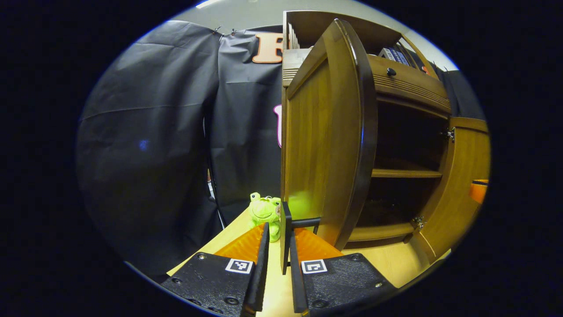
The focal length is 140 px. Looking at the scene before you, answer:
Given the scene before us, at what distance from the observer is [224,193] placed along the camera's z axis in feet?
2.30

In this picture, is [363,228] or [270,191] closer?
[363,228]

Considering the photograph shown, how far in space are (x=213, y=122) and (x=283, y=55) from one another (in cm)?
47.0

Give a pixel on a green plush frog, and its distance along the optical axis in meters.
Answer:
(263, 211), 0.498 meters

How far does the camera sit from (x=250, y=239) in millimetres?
99

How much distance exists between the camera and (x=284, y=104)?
0.32m

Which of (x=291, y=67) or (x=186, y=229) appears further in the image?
(x=186, y=229)

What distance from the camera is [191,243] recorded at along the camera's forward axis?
0.58 metres

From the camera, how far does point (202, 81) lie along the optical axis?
18.11 inches

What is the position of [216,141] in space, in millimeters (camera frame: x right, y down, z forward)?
(-318, -101, 617)

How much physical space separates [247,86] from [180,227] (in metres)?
0.91

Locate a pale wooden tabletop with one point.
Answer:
[386, 263]

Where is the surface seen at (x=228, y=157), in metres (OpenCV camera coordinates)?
(-0.267, -0.013, 0.661)

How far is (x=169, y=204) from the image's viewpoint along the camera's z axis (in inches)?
17.53

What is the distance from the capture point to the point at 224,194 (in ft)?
2.31

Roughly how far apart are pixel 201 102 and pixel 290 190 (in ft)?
1.72

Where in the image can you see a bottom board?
[374,231]

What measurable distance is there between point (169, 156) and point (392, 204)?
1032mm

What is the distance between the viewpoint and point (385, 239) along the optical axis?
0.38m

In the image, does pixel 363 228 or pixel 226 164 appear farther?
pixel 226 164
